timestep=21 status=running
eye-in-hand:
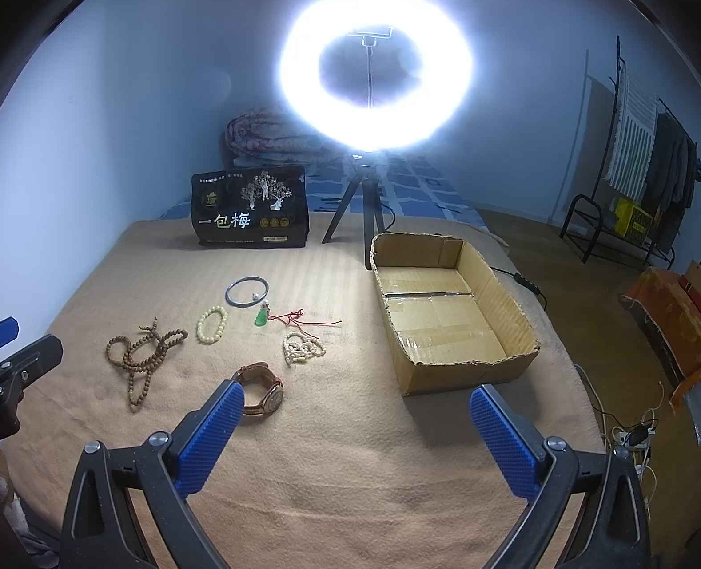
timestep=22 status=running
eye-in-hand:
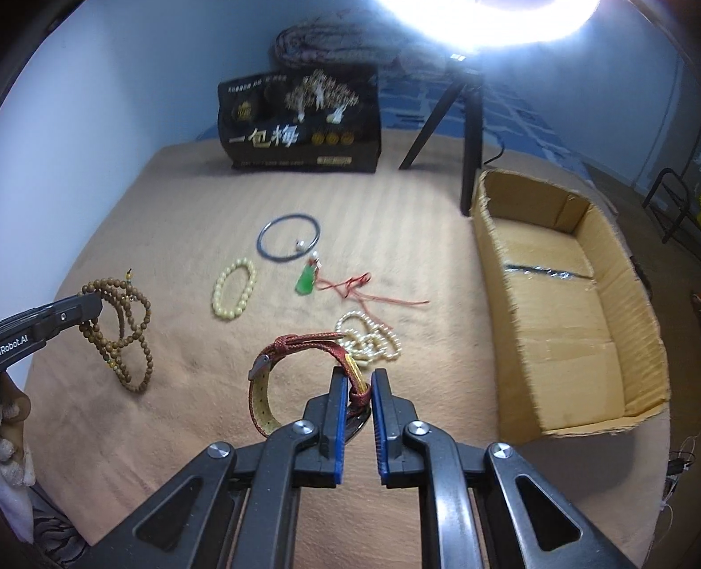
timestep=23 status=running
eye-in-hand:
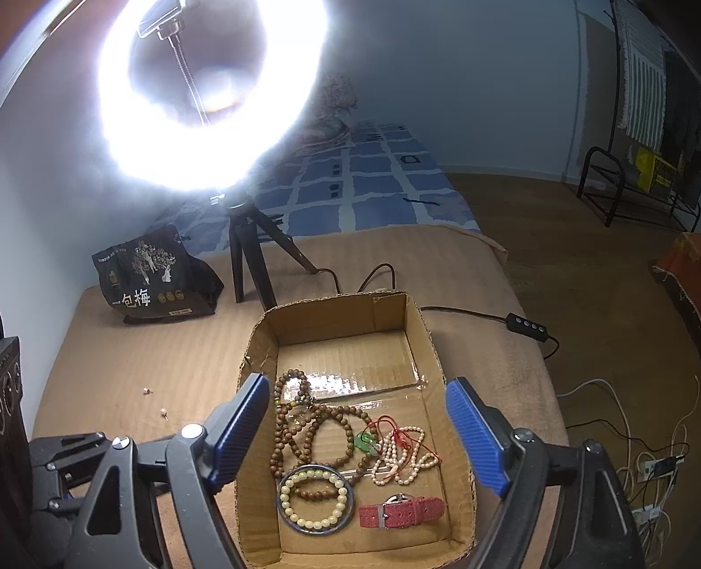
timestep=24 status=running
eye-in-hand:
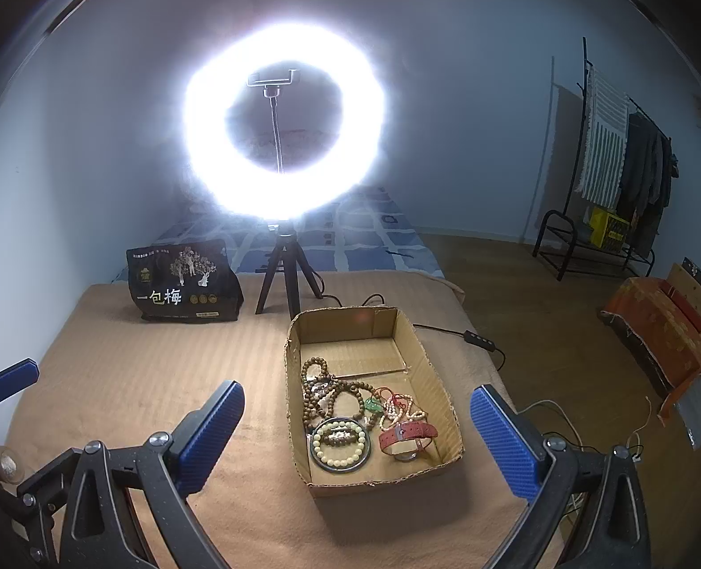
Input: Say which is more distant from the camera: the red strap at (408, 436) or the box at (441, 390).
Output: Probably the box.
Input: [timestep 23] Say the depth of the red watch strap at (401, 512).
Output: About 5.2 inches.
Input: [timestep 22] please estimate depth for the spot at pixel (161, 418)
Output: The camera is 7.0 inches from the spot at pixel (161, 418).
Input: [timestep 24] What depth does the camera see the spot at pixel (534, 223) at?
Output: I'd say 67.8 inches.
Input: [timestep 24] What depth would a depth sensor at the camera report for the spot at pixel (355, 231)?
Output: About 35.4 inches from the camera.
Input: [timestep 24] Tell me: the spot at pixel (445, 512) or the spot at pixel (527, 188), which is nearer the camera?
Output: Looks like the spot at pixel (445, 512).
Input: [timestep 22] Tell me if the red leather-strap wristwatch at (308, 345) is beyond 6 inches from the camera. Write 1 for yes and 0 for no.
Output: 0
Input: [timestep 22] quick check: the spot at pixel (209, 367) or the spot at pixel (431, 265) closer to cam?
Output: Should be the spot at pixel (209, 367).
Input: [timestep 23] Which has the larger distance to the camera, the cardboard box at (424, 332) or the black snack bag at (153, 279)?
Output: It's the black snack bag.
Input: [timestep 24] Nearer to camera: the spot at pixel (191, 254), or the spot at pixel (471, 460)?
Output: It looks like the spot at pixel (471, 460) is nearer.
